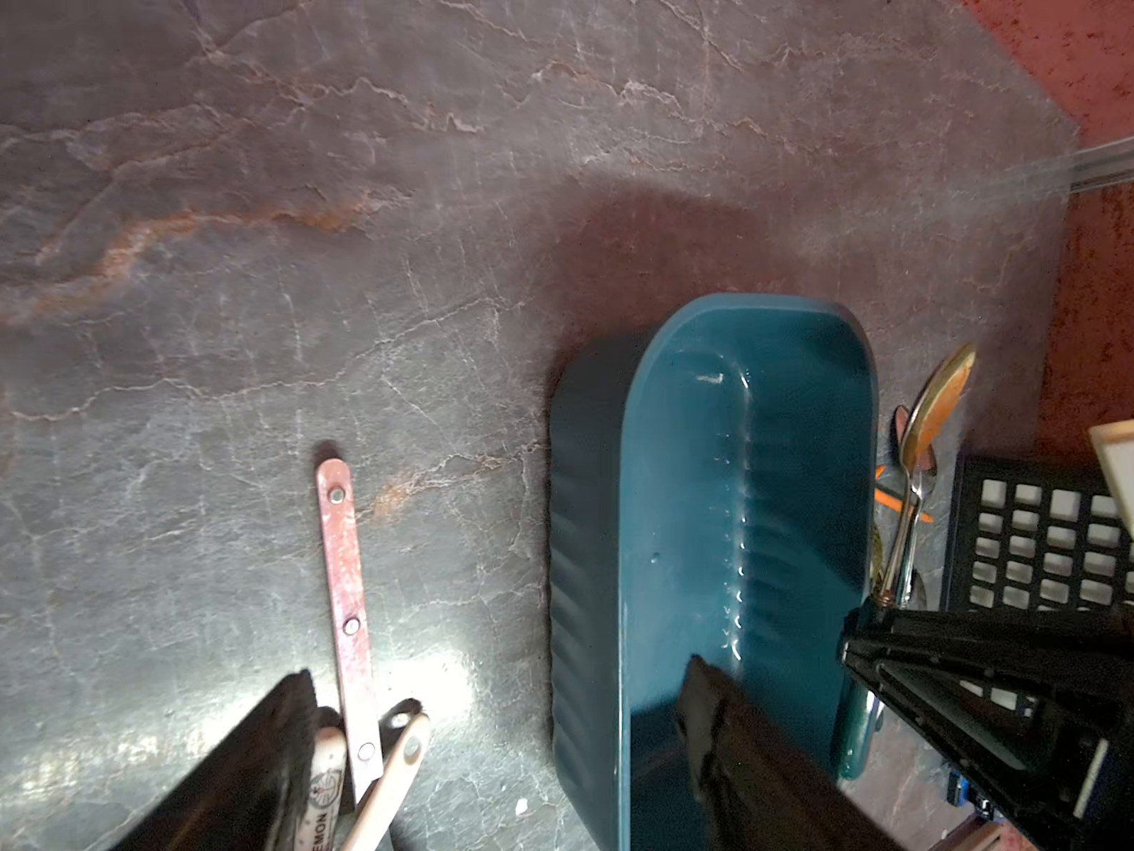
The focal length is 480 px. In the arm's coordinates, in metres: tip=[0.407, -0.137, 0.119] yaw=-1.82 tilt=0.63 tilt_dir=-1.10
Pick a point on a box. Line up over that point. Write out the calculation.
Box: at (592, 561)
Going straight down, the gripper lands at: (373, 542)
Error right in the image ≈ 0.072 m
Error up in the image ≈ -0.006 m
Image right, in the arm's axes = (cos(yaw), sin(yaw)) = (cos(-1.82), sin(-1.82)) = (-0.247, -0.969)
Image up, in the arm's axes = (-sin(yaw), cos(yaw)) = (0.969, -0.247)
Move = error right · image right + error up · image up = 0.072 · (-0.247, -0.969) + (-0.006) · (0.969, -0.247) = (-0.024, -0.068) m
Goal = tip + move = (0.407, -0.137) + (-0.024, -0.068) = (0.383, -0.205) m
Distance to move = √((-0.024)² + (-0.068)²) = 0.072 m
Lined up to begin with (within 0.02 m)? 0.072 ≥ 0.02, so no
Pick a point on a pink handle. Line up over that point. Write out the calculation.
Pink handle: at (346, 575)
Going straight down, the gripper lands at: (373, 542)
Error right in the image ≈ -0.013 m
Error up in the image ≈ -0.006 m
Image right, in the arm's axes = (cos(yaw), sin(yaw)) = (cos(-1.82), sin(-1.82)) = (-0.247, -0.969)
Image up, in the arm's axes = (-sin(yaw), cos(yaw)) = (0.969, -0.247)
Move = error right · image right + error up · image up = -0.013 · (-0.247, -0.969) + (-0.006) · (0.969, -0.247) = (-0.003, 0.014) m
Goal = tip + move = (0.407, -0.137) + (-0.003, 0.014) = (0.404, -0.123) m
Distance to move = √((-0.003)² + 0.014²) = 0.014 m
Lined up to begin with (within 0.02 m)? 0.014 < 0.02, so yes
